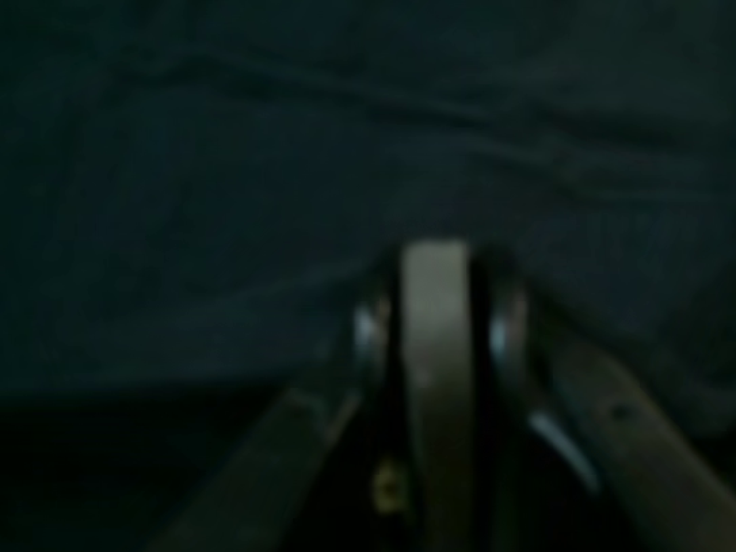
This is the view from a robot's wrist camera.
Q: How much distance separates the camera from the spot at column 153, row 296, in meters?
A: about 0.204 m
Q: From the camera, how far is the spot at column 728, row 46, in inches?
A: about 8.4 in
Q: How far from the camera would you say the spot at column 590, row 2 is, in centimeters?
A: about 22.4 cm
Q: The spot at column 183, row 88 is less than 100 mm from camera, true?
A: nope
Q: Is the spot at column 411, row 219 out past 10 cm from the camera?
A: yep
